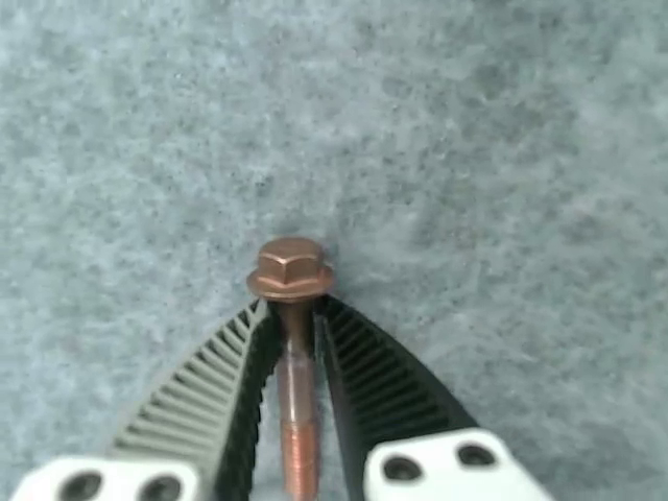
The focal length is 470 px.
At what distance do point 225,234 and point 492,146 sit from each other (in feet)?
0.235

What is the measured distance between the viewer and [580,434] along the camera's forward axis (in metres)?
0.136

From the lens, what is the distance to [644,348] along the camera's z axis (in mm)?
132

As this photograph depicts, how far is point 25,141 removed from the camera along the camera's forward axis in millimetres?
115

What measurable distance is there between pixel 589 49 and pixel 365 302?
0.276ft

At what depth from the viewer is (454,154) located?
12.0 centimetres

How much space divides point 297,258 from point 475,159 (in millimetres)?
53

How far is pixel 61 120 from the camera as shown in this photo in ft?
0.376

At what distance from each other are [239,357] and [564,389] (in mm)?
93

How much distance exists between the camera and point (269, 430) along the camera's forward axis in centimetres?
13.2

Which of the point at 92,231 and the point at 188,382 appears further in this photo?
the point at 92,231

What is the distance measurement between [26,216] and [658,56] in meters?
0.164

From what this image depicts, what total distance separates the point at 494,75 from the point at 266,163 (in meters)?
0.061

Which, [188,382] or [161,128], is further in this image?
[161,128]

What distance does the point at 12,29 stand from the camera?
111 millimetres

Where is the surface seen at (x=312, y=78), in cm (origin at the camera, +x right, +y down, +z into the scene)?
(-0.5, -4.3, 11.5)

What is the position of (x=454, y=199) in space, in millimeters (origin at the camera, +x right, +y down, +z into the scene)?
(31, -14, 122)

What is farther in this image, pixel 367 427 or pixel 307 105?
pixel 307 105

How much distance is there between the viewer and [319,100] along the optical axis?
0.116 meters

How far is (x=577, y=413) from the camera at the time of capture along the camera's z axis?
5.30 inches

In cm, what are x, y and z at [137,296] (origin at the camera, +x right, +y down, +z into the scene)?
(-5.1, 1.2, 12.3)
